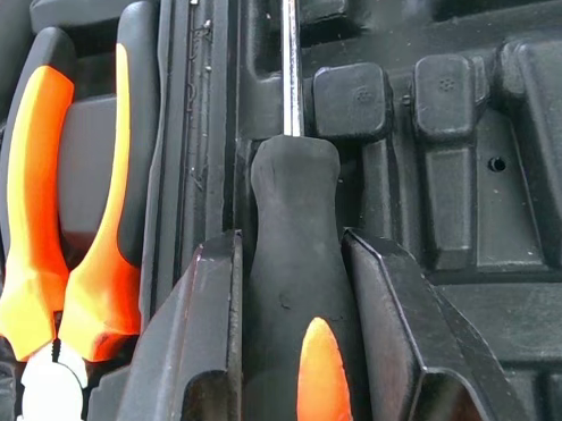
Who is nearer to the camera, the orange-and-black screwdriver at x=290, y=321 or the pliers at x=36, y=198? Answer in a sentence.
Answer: From the camera's viewpoint, the closer of the orange-and-black screwdriver at x=290, y=321 and the pliers at x=36, y=198 is the orange-and-black screwdriver.
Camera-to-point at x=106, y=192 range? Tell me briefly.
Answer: The depth of the point at x=106, y=192 is 0.126 meters.
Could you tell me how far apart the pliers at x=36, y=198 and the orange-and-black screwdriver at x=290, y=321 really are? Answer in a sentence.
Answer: The 3D distance between the pliers at x=36, y=198 and the orange-and-black screwdriver at x=290, y=321 comes to 0.093 meters.
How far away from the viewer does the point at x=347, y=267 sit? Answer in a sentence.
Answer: The point at x=347, y=267 appears at a camera distance of 0.090 meters.
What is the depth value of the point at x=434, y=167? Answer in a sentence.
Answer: Seen from the camera, the point at x=434, y=167 lies at a depth of 0.104 meters.
